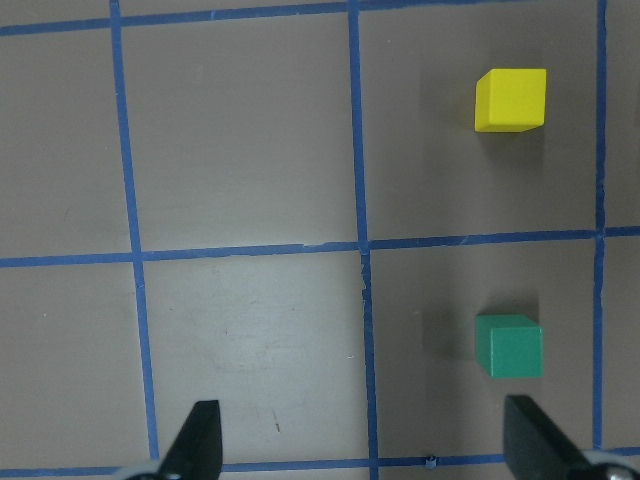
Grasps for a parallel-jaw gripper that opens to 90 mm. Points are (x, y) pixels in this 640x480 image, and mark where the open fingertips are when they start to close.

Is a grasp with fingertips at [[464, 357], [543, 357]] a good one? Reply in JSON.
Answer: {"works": true}

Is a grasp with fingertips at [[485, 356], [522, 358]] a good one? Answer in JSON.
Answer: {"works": false, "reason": "too_narrow"}

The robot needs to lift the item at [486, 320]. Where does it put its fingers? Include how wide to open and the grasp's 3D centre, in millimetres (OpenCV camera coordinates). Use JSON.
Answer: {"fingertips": [[507, 299], [511, 385]], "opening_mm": 89, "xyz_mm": [188, 102, 466]}

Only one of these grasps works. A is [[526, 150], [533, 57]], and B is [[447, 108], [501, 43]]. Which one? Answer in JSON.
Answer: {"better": "A", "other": "slips"}

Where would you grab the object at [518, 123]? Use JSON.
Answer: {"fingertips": [[458, 107], [551, 93]]}

